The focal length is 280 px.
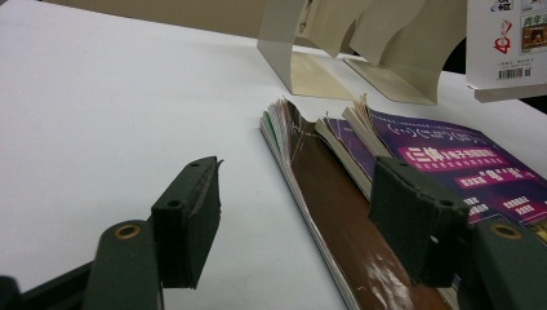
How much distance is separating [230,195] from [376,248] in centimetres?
8.6

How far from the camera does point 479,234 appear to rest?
6.1 centimetres

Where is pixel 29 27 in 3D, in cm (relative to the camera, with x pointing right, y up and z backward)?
(-22.4, 11.7, -25.6)

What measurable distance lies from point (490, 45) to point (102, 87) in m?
0.37

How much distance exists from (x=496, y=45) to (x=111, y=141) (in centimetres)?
36.3

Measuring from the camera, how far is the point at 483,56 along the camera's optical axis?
0.29m

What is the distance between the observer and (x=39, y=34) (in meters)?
0.25

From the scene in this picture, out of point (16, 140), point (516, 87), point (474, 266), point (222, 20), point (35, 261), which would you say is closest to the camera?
point (474, 266)

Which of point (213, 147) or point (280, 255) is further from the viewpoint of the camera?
point (213, 147)

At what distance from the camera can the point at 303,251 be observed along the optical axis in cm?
14.6

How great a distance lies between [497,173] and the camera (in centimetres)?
22.2

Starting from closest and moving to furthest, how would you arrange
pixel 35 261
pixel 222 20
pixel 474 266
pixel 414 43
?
pixel 474 266
pixel 35 261
pixel 414 43
pixel 222 20

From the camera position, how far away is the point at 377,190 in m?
0.10

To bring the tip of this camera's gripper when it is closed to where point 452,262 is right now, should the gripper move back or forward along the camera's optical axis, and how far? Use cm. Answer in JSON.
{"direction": "back", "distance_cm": 4.2}

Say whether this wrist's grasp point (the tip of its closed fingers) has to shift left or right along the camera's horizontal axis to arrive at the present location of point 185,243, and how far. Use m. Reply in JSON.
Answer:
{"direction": "left", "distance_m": 0.032}

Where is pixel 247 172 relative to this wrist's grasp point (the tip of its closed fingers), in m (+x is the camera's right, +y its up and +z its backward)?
(-0.027, -0.005, -0.070)

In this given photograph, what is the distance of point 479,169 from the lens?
220 millimetres

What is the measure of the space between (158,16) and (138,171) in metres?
1.45

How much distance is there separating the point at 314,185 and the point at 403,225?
9.6 centimetres

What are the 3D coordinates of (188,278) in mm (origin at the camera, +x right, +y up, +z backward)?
(-21, -31, -70)

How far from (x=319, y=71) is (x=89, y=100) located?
10.47 inches

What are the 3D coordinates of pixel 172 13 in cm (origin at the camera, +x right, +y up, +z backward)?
(-48.8, 69.0, -135.5)

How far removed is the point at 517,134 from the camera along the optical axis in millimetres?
382

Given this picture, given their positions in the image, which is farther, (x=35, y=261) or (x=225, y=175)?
(x=225, y=175)

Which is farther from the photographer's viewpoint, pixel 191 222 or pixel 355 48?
pixel 355 48

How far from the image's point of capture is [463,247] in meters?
0.07

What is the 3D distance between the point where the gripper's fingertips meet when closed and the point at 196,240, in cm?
5.2
